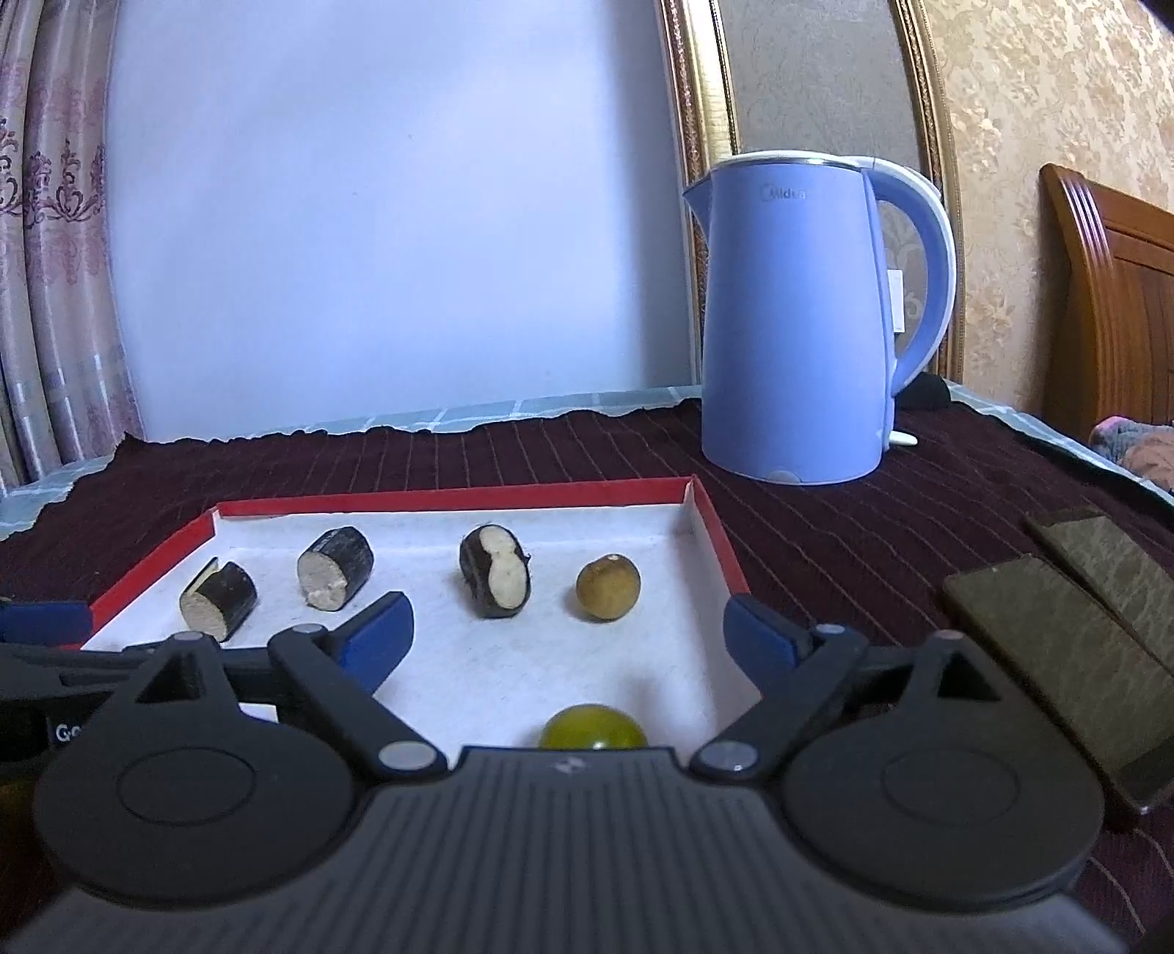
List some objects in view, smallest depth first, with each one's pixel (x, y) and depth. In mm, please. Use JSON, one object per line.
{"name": "green round fruit", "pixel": [585, 726], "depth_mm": 146}
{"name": "white tray with red rim", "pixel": [464, 678], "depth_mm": 209}
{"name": "dark-skinned vegetable piece", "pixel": [219, 599], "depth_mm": 227}
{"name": "dark-skinned vegetable piece", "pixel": [494, 564], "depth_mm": 230}
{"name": "small brown longan fruit", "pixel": [607, 588], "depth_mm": 233}
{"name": "dark-skinned vegetable piece", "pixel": [340, 562], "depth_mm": 254}
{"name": "blue electric kettle", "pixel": [802, 375], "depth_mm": 339}

